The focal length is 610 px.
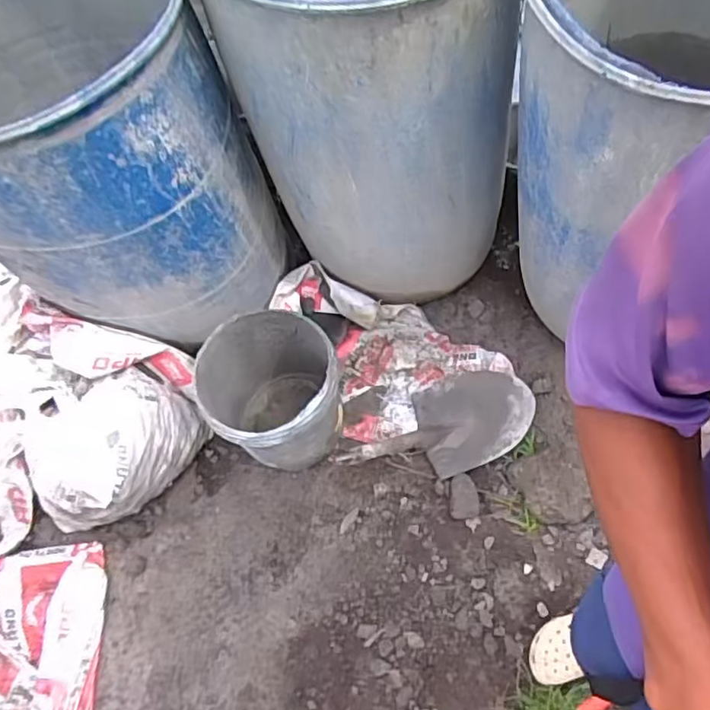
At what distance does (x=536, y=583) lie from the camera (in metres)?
1.28

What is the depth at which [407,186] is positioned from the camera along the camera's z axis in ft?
3.73

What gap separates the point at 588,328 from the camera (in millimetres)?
342

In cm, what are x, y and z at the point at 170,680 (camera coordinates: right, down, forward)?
(-37.2, 67.4, 135.4)

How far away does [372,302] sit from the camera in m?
1.54

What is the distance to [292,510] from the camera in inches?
57.63

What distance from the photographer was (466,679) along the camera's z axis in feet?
4.02

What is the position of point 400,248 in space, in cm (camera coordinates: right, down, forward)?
(10.9, -24.2, 136.0)

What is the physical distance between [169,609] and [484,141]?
1203 mm

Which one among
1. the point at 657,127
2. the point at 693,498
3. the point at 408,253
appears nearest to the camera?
the point at 693,498

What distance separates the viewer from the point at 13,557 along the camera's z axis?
1.49 m

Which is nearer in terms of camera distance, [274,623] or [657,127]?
[657,127]

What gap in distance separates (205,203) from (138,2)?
0.48 metres

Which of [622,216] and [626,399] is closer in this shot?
[626,399]

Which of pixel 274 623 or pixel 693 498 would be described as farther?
pixel 274 623

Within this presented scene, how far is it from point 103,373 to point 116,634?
560mm

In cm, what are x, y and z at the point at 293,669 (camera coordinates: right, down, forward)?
(-11.7, 64.7, 130.8)

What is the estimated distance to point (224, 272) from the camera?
1338mm

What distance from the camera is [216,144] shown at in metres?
1.15

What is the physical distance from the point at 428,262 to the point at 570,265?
38.8 centimetres

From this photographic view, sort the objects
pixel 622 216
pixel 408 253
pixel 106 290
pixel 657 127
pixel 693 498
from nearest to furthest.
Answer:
1. pixel 693 498
2. pixel 657 127
3. pixel 622 216
4. pixel 106 290
5. pixel 408 253

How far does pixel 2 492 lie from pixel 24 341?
0.35 m

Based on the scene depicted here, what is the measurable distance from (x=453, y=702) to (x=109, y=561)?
0.81 meters
